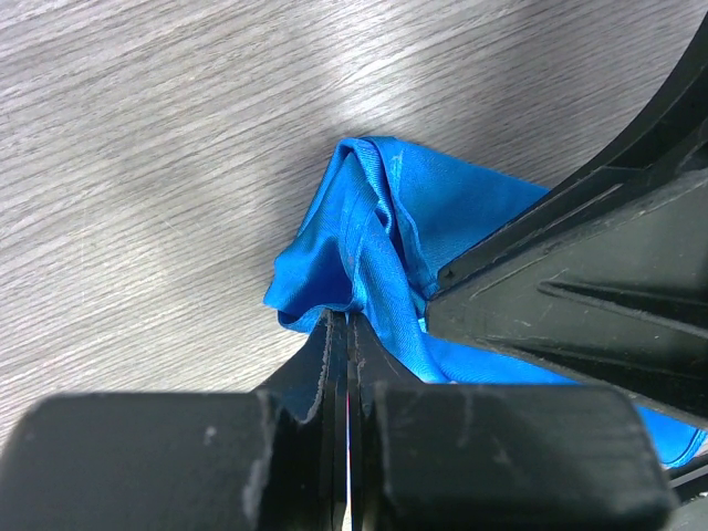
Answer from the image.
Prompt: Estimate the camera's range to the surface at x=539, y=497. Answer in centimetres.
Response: Estimated at 2.9 centimetres.

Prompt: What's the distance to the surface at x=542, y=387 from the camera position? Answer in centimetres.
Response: About 3.4 centimetres.

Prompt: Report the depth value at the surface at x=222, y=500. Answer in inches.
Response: It's about 1.1 inches away.

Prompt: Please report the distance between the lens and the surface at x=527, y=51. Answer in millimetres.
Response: Approximately 162 millimetres.

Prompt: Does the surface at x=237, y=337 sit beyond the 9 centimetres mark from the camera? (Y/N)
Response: Y

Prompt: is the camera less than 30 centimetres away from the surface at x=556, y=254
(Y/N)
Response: Y

